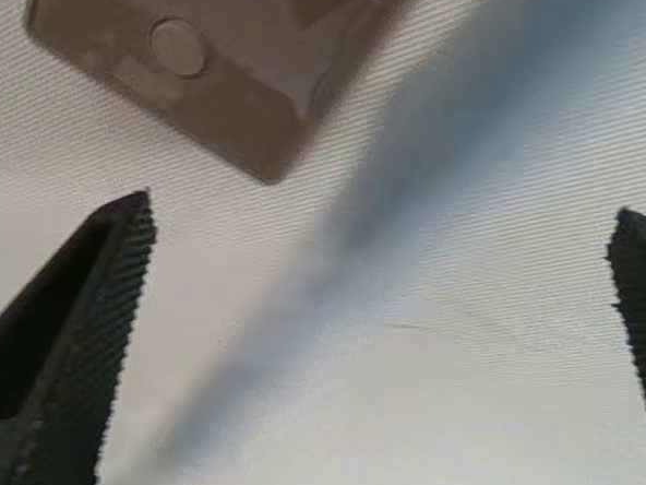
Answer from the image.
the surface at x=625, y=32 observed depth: 6 in
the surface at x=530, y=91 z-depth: 7 in
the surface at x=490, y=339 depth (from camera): 9 in
